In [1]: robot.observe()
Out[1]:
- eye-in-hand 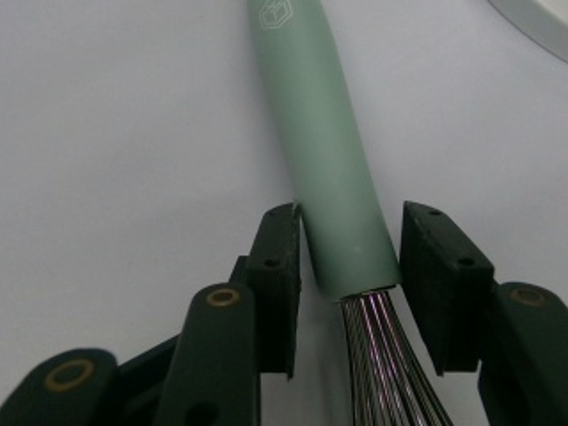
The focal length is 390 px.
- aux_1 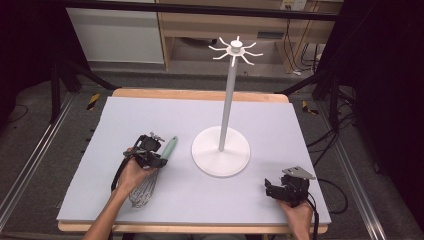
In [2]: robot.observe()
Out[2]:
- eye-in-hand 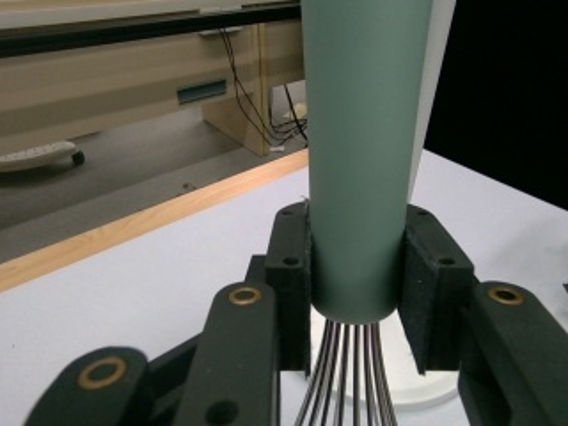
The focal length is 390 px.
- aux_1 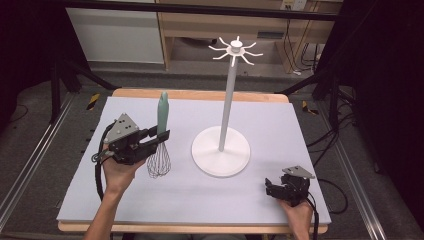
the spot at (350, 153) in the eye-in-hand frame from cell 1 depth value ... 4.0 inches
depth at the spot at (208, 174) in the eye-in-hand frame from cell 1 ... 5.0 inches
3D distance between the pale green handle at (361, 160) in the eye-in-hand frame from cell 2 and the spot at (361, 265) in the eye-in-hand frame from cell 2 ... 1.0 inches
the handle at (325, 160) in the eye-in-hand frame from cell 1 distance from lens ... 4.0 inches
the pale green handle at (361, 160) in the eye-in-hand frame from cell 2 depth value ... 3.0 inches
